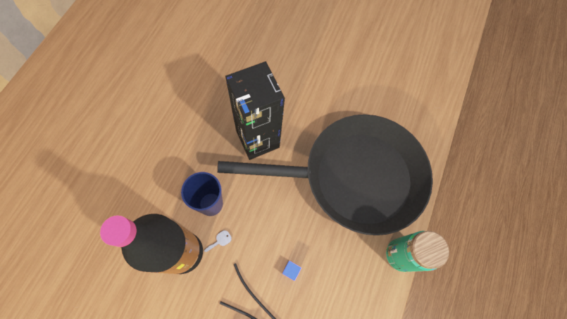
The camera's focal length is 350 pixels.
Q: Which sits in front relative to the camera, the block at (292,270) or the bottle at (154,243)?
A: The bottle.
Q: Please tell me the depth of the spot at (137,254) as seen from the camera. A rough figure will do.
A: Approximately 16 in.
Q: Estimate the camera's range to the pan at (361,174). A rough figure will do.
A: Approximately 28 in.
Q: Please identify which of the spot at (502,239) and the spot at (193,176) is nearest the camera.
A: The spot at (193,176).
